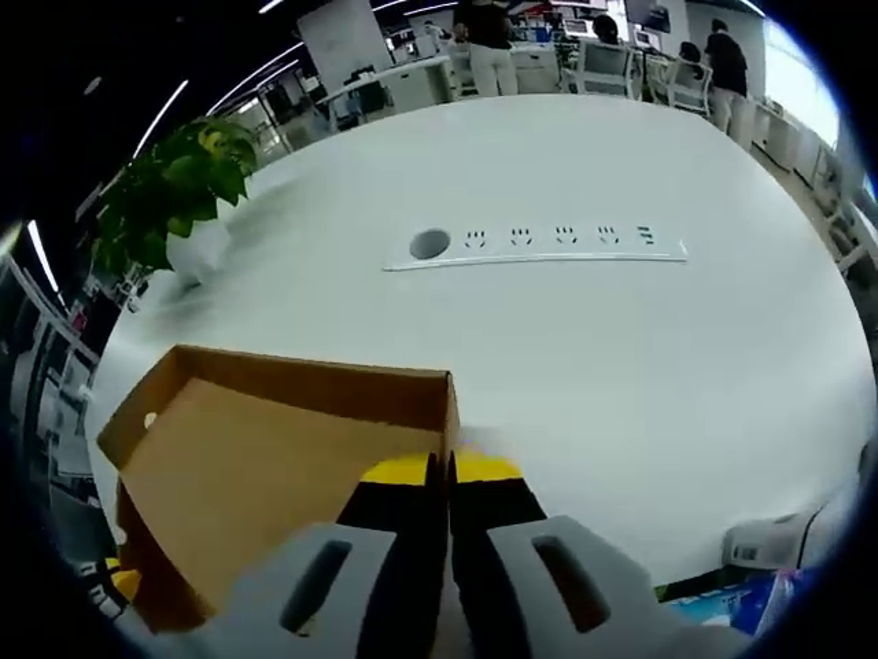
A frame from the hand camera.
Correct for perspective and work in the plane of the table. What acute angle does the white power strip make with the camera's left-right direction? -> 9°
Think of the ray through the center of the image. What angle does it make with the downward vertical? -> 35°
